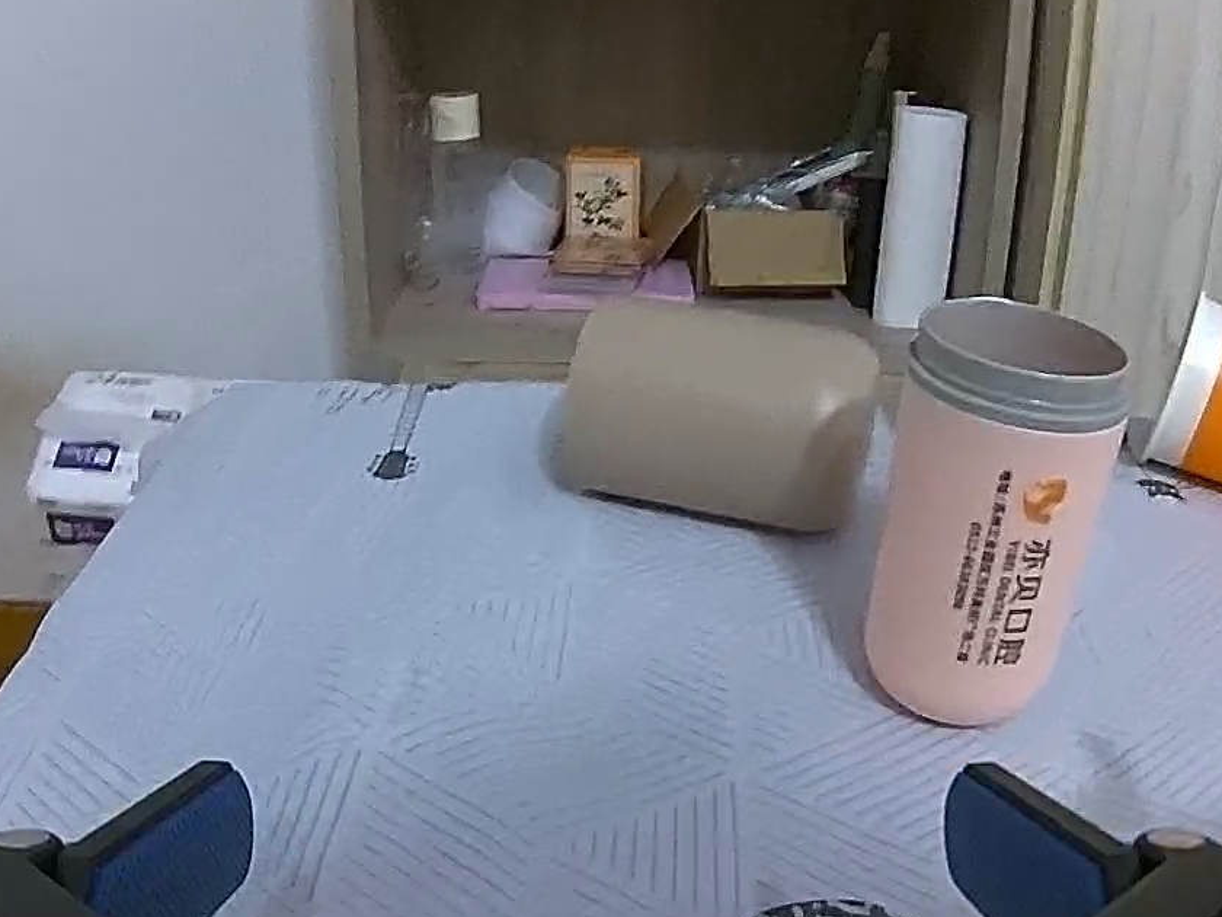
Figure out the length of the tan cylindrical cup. 110 mm
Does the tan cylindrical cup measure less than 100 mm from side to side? Yes
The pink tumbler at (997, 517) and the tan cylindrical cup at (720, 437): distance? 134 mm
